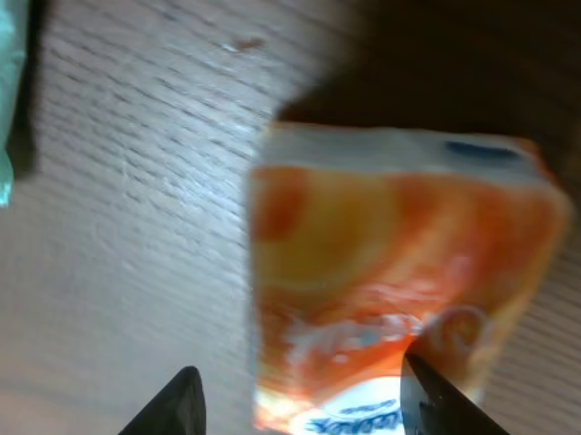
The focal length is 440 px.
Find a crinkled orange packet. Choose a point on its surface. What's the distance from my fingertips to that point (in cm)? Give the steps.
Where the fingertips would meet: at (288, 398), depth ≈ 9.5 cm
Crinkled orange packet: at (410, 220), depth ≈ 7.5 cm
Ahead = object depth − fingertip depth = 7.5 − 9.5 = -2.0 cm
Right of the fingertips ≈ 2.1 cm
Down from the fingertips ≈ -3.8 cm
Straight-line distance = √(ahead² + right² + down²) = √((-2.0)² + 2.1² + (-3.8)²) = 4.8 cm
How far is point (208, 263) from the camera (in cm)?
11.8
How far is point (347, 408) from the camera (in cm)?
10.2
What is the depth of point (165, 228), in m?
0.113
